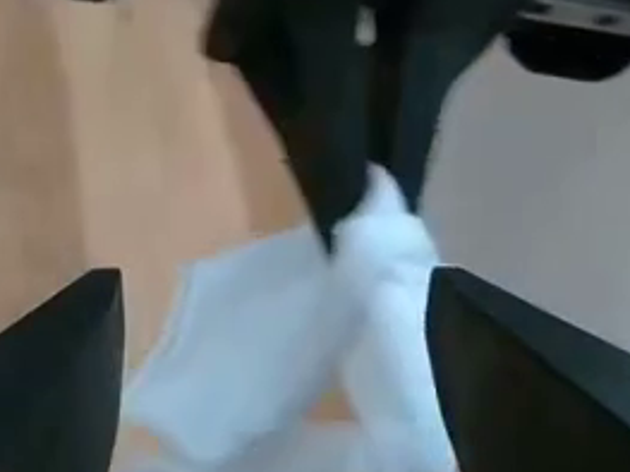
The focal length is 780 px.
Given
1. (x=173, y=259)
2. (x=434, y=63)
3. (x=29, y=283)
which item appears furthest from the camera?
(x=173, y=259)

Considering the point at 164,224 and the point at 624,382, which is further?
the point at 164,224

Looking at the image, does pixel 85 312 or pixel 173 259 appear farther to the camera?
pixel 173 259

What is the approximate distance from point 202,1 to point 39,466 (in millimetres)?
480

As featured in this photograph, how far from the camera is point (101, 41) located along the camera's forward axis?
0.429 meters

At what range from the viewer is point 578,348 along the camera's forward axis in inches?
3.29

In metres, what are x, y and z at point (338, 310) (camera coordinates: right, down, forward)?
(0.004, 0.015, 0.168)

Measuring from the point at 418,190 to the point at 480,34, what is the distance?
4.1 cm

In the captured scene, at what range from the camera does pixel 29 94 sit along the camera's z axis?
1.218 feet

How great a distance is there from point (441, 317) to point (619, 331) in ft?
0.835

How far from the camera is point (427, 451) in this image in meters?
0.150

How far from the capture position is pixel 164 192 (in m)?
0.375

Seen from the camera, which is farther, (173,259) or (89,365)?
(173,259)

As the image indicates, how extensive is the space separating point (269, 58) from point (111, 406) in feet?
0.372

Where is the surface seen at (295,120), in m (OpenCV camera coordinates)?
(-0.005, -0.027, 0.180)

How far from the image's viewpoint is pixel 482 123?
407 millimetres

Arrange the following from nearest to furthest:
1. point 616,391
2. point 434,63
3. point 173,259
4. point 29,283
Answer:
point 616,391, point 434,63, point 29,283, point 173,259

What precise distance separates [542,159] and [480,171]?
0.042 meters

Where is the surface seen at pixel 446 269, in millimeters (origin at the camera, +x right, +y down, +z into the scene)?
(17, 4, 107)

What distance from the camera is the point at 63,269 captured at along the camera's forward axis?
31.5cm

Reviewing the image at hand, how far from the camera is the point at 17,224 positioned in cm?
31.8

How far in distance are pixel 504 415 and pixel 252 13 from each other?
0.408 ft

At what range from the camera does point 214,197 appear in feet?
1.284
